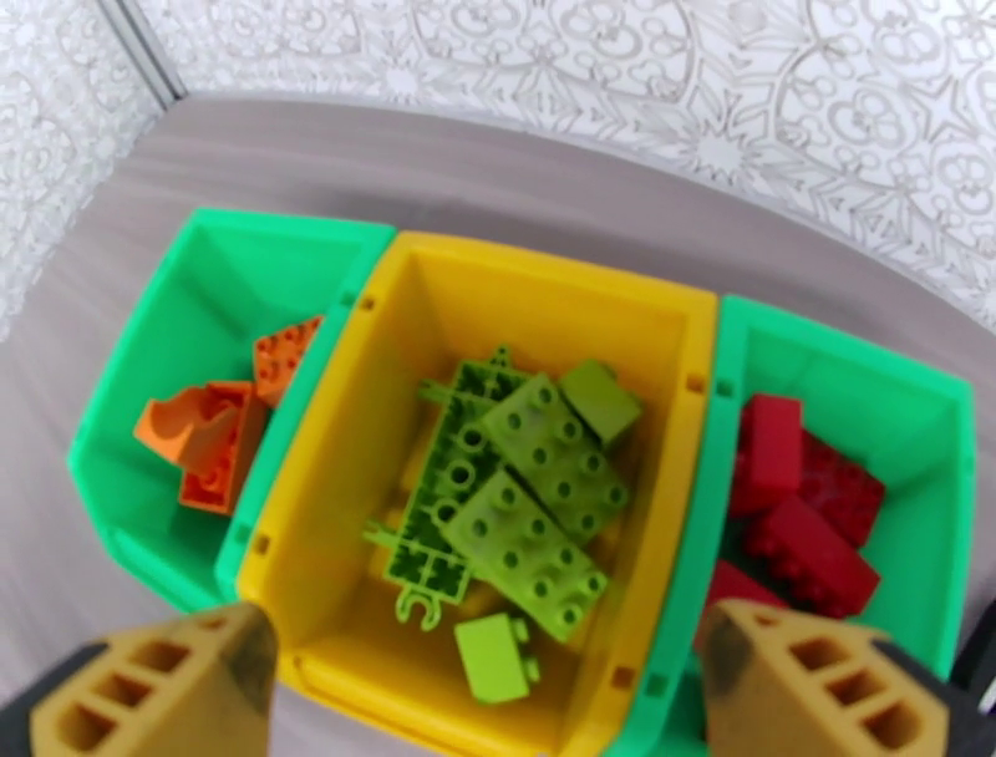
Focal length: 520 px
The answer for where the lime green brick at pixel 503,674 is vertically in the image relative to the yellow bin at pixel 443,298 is down.
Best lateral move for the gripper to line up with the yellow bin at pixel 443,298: left.
